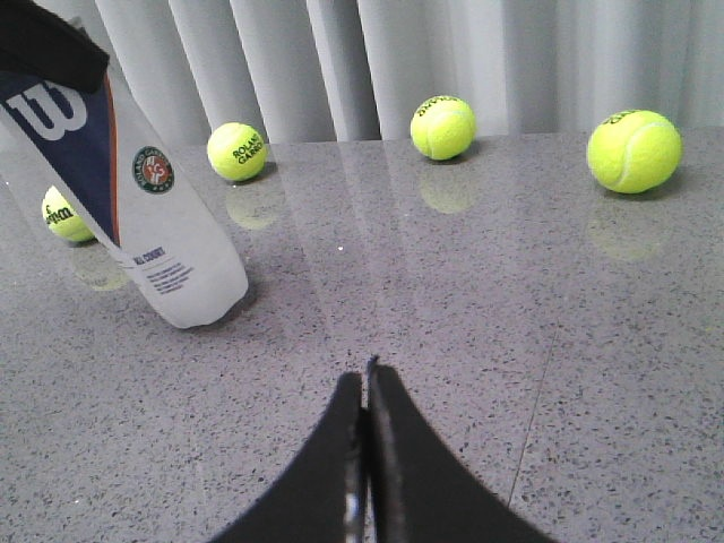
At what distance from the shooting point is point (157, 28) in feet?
2.666

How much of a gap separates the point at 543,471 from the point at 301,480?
0.219 meters

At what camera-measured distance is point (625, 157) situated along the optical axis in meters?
0.434

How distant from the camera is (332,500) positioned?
0.227ft

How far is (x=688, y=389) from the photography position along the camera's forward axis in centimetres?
28.4

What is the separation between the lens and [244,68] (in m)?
0.788

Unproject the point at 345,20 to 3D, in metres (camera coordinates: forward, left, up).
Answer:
(0.678, 0.015, 0.287)

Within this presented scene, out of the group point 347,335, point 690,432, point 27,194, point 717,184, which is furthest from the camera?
point 27,194

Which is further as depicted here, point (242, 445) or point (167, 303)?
point (167, 303)

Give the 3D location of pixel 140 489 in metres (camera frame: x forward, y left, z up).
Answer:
(0.298, 0.115, -0.122)

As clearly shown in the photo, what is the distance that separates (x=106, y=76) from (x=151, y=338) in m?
0.194

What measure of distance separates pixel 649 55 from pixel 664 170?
7.63 inches

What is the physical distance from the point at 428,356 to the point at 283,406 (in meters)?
0.092

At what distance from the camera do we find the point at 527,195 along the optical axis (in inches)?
19.64

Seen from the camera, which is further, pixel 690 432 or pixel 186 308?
pixel 186 308

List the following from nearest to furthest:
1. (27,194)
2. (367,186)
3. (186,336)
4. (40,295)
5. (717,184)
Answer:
1. (186,336)
2. (717,184)
3. (40,295)
4. (367,186)
5. (27,194)

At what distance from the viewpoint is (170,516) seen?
280 millimetres

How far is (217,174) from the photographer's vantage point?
70.7 centimetres

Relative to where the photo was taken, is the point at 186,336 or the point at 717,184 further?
the point at 717,184

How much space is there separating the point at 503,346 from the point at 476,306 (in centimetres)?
4.6

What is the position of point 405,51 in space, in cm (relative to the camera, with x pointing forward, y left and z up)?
(66.6, -5.6, 24.6)

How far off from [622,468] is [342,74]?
574 millimetres

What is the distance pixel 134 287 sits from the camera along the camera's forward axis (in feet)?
1.618
